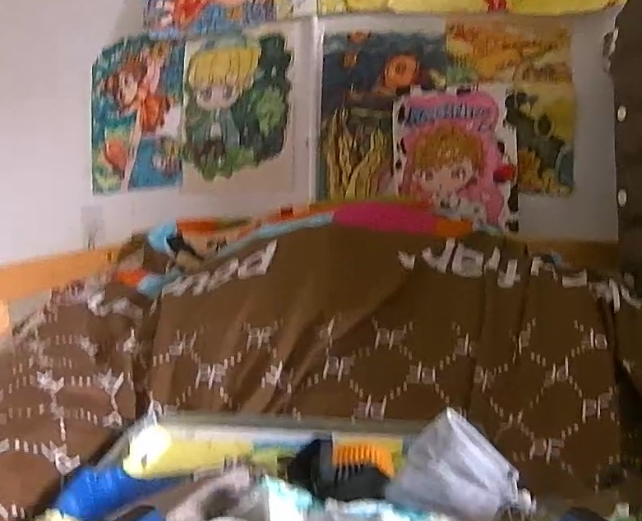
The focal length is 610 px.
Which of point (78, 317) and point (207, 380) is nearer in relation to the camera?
point (207, 380)

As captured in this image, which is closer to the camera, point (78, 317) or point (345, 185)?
point (78, 317)

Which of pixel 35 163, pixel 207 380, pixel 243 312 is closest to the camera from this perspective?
pixel 207 380

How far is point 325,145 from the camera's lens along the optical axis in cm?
128.0

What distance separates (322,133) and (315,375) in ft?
2.34

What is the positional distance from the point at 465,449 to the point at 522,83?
946mm

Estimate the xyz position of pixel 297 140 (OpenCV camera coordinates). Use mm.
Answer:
(-51, -258, 1293)

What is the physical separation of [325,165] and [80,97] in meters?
0.66

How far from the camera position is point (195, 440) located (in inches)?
24.26

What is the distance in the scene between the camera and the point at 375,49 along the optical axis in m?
1.24

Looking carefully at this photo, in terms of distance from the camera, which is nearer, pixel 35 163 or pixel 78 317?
pixel 78 317

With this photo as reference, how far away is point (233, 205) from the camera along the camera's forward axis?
1.34m

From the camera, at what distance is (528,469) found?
20.40 inches

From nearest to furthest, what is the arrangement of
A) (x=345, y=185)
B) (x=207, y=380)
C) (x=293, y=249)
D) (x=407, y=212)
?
(x=207, y=380) < (x=293, y=249) < (x=407, y=212) < (x=345, y=185)

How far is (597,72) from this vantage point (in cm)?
113.3

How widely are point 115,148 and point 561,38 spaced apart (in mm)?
1029

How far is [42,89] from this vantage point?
144.0 centimetres

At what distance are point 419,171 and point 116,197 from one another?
0.71 meters

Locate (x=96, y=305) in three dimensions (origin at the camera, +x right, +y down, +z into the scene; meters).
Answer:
(-0.367, 0.064, 0.949)

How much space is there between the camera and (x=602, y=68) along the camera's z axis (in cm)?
112.9

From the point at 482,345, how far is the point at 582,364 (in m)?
0.12

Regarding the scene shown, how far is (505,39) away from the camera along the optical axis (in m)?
1.17

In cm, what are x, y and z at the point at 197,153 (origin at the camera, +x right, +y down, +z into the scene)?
(-27.8, -24.7, 134.8)
